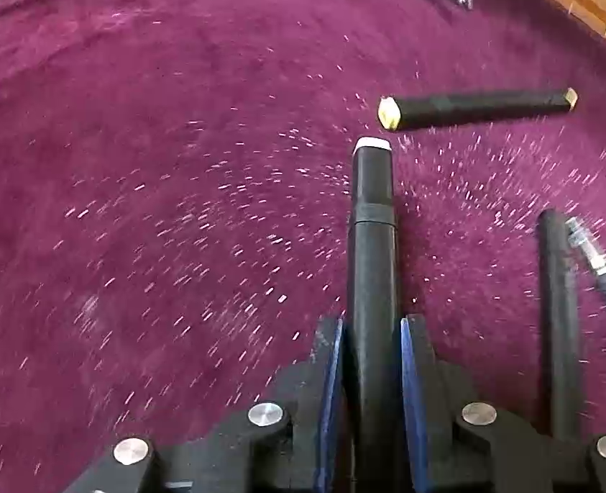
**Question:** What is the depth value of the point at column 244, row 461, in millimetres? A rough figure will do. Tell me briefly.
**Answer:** Around 69 mm.

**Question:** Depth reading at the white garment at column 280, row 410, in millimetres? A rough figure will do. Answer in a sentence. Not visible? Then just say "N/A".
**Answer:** N/A

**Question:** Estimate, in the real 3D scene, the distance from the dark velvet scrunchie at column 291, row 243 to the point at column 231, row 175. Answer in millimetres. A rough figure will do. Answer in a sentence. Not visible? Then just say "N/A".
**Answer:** N/A

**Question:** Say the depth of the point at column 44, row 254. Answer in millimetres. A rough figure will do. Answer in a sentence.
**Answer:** That's 164 mm.

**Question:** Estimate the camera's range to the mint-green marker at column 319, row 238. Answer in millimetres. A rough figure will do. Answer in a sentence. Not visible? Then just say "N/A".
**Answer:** N/A

